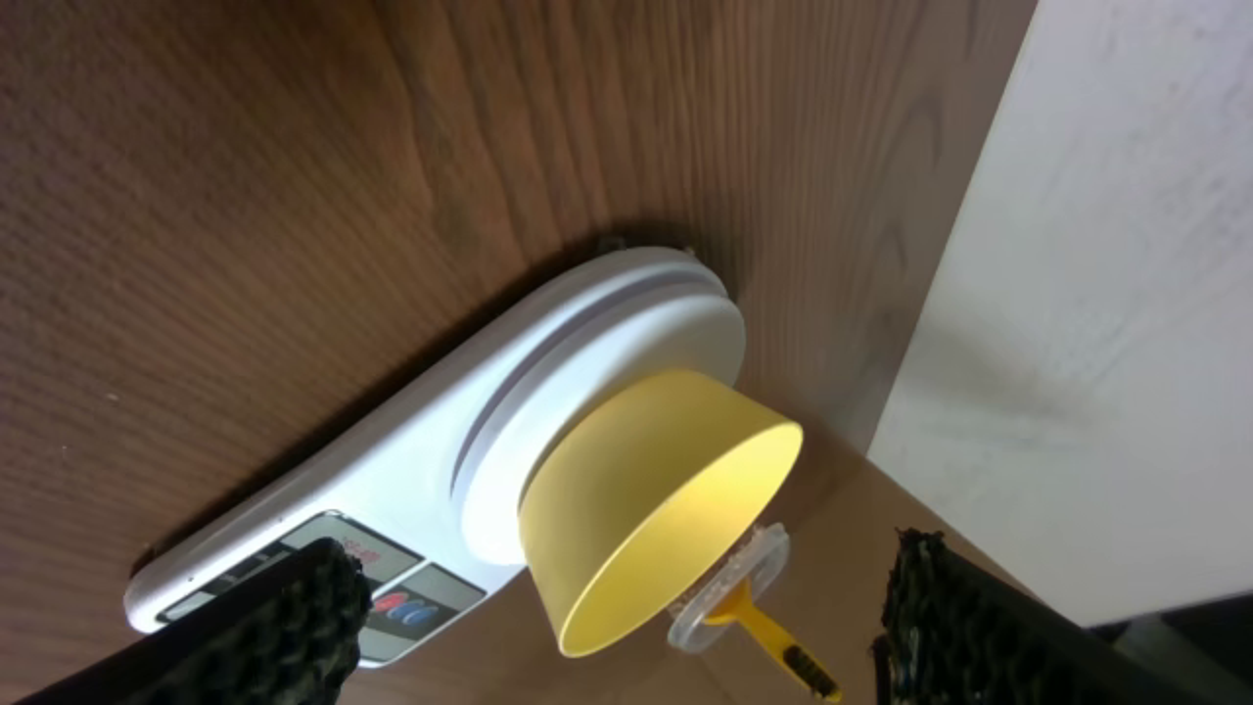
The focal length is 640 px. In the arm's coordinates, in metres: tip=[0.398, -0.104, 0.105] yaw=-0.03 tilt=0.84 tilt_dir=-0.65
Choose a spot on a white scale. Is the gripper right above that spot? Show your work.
White scale: pixel (406, 490)
Going straight down, the gripper lands at: (294, 204)
Error right in the image ≈ -0.013 m, after correcting for the viewing angle (in raw pixels, the point is right of the landing spot)
Error up in the image ≈ -0.090 m
Image right, in the arm's axes = (cos(yaw), sin(yaw)) = (cos(-0.03), sin(-0.03)) = (1.000, -0.030)
Image up, in the arm's axes = (-sin(yaw), cos(yaw)) = (0.030, 1.000)
Move = error right · image right + error up · image up = -0.013 · (1.000, -0.030) + (-0.090) · (0.030, 1.000) = (-0.016, -0.090) m
New position = tip + move = (0.398, -0.104) + (-0.016, -0.090) = (0.382, -0.194) m
Distance to move = √((-0.016)² + (-0.090)²) = 0.091 m
Lined up (within 0.02 m)? 0.091 ≥ 0.02, so no
